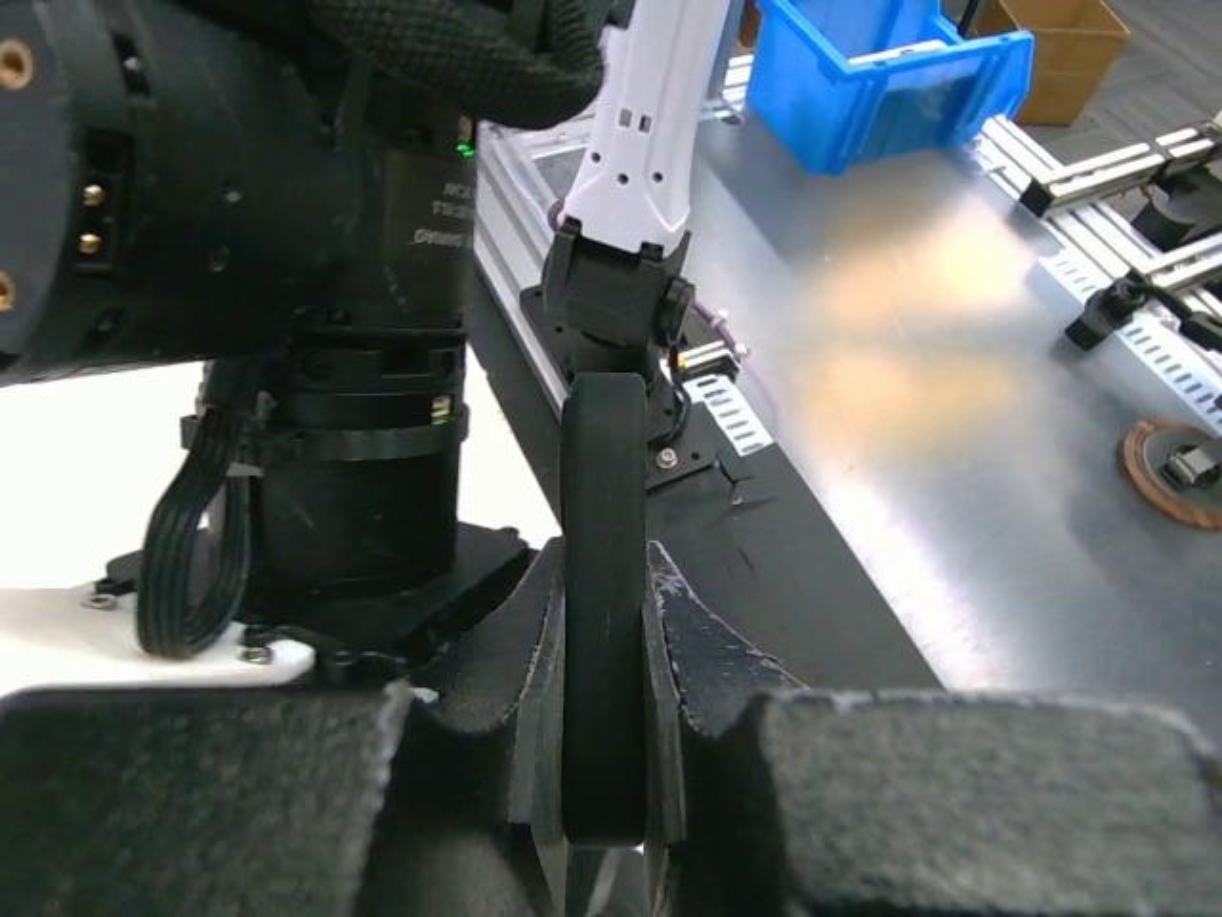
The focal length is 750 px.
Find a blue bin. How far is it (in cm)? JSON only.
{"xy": [842, 113], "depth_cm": 65.3}
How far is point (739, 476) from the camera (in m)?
0.52
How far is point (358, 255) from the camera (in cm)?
13.9
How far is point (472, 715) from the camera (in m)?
0.07
